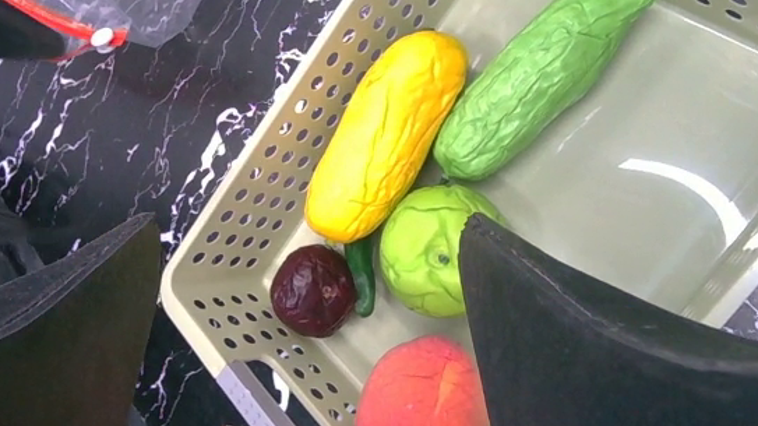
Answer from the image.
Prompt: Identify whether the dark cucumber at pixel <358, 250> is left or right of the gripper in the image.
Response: right

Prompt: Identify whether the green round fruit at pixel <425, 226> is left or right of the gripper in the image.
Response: right

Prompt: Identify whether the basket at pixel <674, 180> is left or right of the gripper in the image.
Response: right

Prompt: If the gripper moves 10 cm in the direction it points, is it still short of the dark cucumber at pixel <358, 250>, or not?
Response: No

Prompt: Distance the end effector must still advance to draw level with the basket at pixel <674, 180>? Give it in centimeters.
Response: 8.8

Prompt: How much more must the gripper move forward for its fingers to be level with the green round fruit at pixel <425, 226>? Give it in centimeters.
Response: 7.0

